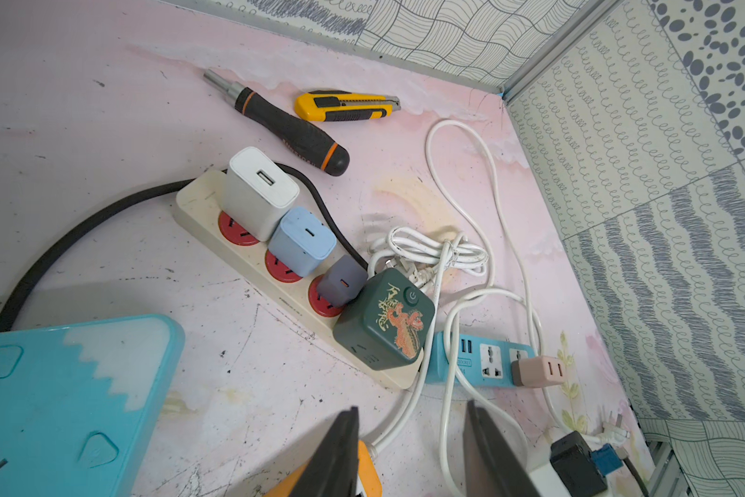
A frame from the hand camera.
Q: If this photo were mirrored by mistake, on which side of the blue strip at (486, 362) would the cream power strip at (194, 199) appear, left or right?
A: right
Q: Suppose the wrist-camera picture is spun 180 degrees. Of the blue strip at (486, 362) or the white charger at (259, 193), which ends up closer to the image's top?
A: the blue strip
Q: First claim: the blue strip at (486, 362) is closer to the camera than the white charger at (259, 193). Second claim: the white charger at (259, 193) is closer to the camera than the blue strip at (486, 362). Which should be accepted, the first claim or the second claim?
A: the second claim
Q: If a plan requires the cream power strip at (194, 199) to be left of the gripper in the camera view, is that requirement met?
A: yes
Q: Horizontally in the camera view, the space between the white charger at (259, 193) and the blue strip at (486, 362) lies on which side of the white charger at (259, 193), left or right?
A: right
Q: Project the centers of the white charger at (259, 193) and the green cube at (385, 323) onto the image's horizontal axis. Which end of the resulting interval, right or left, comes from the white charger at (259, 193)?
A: left
